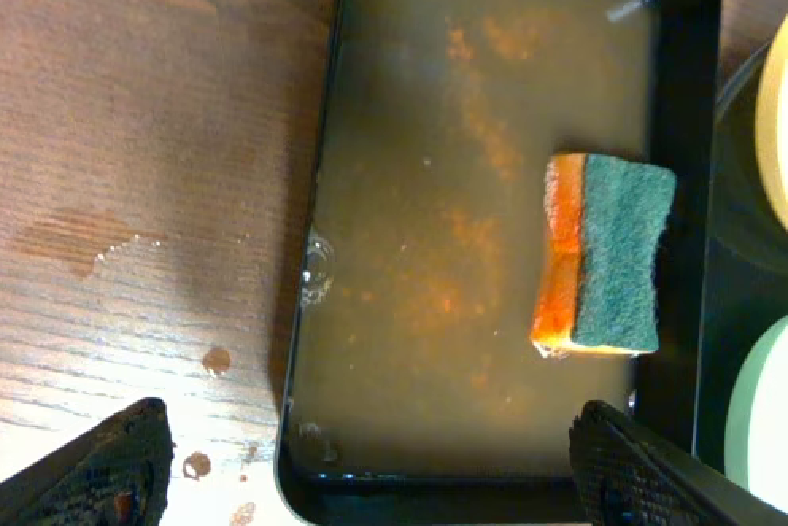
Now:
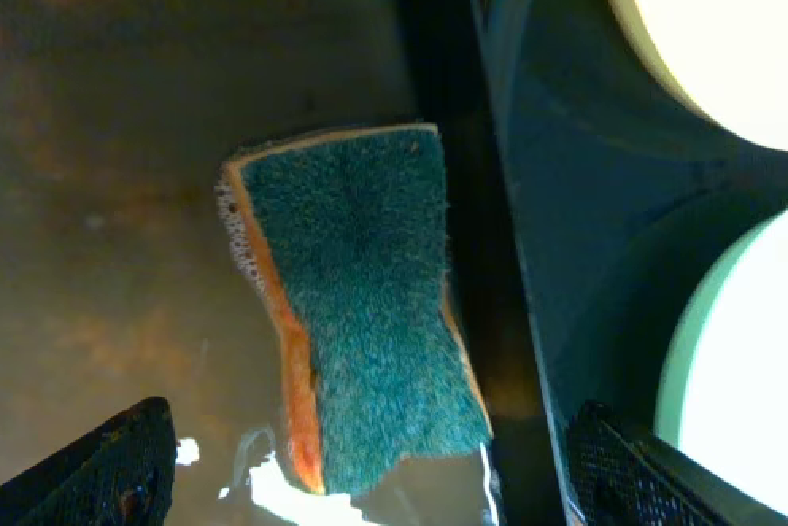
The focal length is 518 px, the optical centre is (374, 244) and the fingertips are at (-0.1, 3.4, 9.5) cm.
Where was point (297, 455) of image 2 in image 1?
[543, 324]
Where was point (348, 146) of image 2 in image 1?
[630, 166]
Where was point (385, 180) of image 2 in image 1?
[643, 188]
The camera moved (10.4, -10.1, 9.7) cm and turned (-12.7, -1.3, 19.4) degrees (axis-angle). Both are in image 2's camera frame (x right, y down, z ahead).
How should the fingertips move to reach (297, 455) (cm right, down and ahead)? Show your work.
Match in image 1: (543, 324)
Lens distortion: small
Corrected for the turn = (543, 324) rotated by (12.7, 1.3, -19.4) degrees = (554, 148)
Parallax in y = 148 - 455 = -307 px
Pixels from centre = 148 - 244 = -96 px
Depth = (focal length * move down - pixels from centre * move ahead) / parallax = (518 * (-10.1) - (-96) * 9.7) / (-307) = (-5231.8 - (-931.2)) / (-307) = -4300.6 / (-307) = 14.0 cm
Right of the camera = (x - centre x) * depth / focal length = (297 - 374) * 14.0 / 518 = -2.1 cm
Down from the camera = (y - centre y) * depth / focal length = (455 - 244) * 14.0 / 518 = 5.7 cm
From the fingertips = (right, down, depth) - fingertips = (-2.1, 5.7, 14.0) - (-0.1, 3.4, 9.5) = (-2.0, 2.3, 4.5) cm
Between the fingers? no
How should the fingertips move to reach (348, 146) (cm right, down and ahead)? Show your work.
Match in image 1: (630, 166)
Lens distortion: small
Corrected for the turn = (630, 166) rotated by (12.7, 1.3, -19.4) degrees = (601, -50)
Parallax in x = 601 - 348 = 253 px
Pixels from centre = 601 - 374 = 227 px
Depth = (focal length * move right - pixels from centre * move ahead) / parallax = (518 * 10.4 - 227 * 9.7) / 253 = (5387.2 - 2201.9) / 253 = 3185.3 / 253 = 12.6 cm
Right of the camera = (x - centre x) * depth / focal length = (348 - 374) * 12.6 / 518 = -0.6 cm
Down from the camera = (y - centre y) * depth / focal length = (146 - 244) * 12.6 / 518 = -2.4 cm
From the fingertips = (right, down, depth) - fingertips = (-0.6, -2.4, 12.6) - (-0.1, 3.4, 9.5) = (-0.5, -5.8, 3.1) cm
Between the fingers? no
